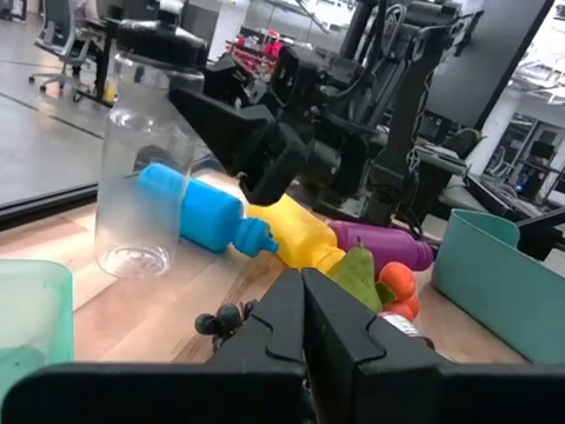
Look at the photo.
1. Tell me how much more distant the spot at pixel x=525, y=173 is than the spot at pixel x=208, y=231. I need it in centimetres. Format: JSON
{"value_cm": 430.1}
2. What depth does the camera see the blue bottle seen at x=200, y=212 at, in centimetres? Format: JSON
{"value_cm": 46.0}
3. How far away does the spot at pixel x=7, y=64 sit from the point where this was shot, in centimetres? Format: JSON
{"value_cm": 433.6}
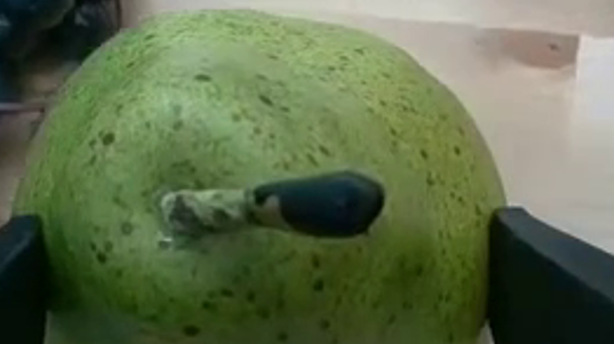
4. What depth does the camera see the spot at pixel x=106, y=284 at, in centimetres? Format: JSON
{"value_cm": 9.1}
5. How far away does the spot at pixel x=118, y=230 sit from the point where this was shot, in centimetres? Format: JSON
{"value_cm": 9.0}
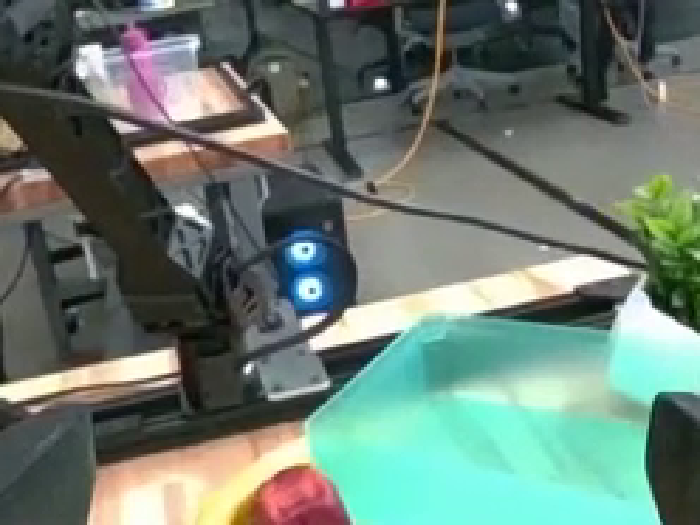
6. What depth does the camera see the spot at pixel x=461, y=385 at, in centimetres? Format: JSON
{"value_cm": 70.9}
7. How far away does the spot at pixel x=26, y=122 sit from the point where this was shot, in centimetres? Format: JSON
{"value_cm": 50.7}
